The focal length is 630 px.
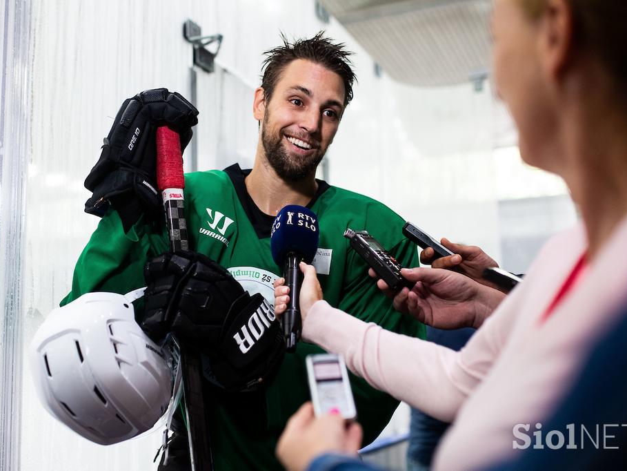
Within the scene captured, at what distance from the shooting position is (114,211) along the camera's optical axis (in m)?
1.48

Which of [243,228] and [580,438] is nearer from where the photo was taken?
[580,438]

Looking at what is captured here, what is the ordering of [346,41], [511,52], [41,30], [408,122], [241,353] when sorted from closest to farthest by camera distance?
[511,52] → [241,353] → [41,30] → [346,41] → [408,122]

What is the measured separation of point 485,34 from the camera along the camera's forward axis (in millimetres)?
5897

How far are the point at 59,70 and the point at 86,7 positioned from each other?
301mm

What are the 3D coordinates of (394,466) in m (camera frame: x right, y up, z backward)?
(0.60, -1.71, -4.64)

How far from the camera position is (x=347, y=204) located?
1.75 m

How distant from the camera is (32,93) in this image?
1.96 m

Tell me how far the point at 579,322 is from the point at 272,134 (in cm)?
148

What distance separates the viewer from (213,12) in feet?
10.1

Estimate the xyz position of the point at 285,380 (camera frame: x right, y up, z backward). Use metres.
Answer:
(-0.07, -0.34, -1.49)

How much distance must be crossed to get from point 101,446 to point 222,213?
1.06 metres

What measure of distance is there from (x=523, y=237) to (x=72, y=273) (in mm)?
4893

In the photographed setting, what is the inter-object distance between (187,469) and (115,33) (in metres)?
1.63

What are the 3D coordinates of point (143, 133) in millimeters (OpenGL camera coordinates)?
(-408, 245, -1505)

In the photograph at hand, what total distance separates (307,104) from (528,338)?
1.42 m

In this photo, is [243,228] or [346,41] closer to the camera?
[243,228]

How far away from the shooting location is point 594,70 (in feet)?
1.68

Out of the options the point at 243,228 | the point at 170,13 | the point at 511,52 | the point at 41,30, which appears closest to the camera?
the point at 511,52

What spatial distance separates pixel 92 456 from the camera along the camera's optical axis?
6.98 feet

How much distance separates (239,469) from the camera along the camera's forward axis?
1504mm

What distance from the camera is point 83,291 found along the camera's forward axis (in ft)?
4.78

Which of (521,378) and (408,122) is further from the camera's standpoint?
(408,122)
